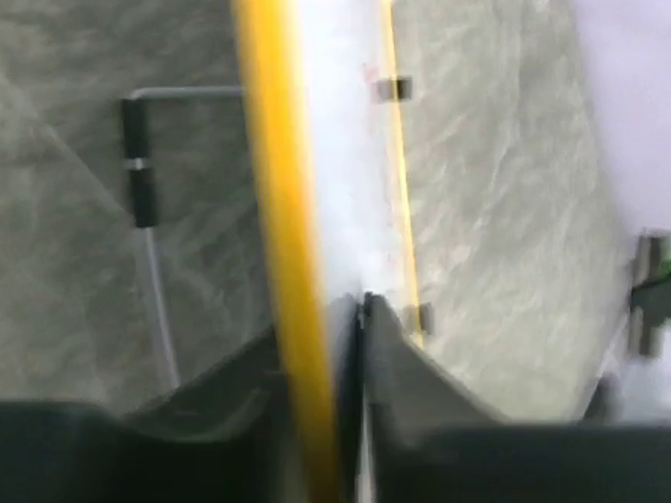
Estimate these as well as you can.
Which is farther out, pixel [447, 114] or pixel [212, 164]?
Pixel [447, 114].
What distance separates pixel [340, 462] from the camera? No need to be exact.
10 cm.
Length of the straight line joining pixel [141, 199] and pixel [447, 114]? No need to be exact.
26 cm.
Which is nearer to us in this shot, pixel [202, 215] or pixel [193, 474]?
Pixel [193, 474].
